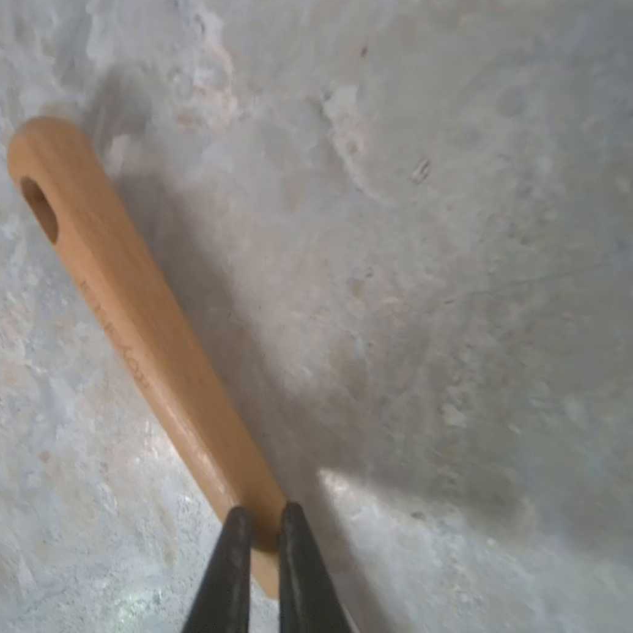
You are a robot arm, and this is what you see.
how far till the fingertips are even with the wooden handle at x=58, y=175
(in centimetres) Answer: That'd be 3.3 cm.
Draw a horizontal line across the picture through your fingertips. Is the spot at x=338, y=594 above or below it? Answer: The spot at x=338, y=594 appears below the fingertips in the picture.
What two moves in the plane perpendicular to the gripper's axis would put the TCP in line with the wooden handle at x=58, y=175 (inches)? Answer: Go 1.9 in to the left and 2.6 in up.
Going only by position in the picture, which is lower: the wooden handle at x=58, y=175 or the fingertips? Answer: In the picture, the fingertips appear lower than the wooden handle at x=58, y=175.
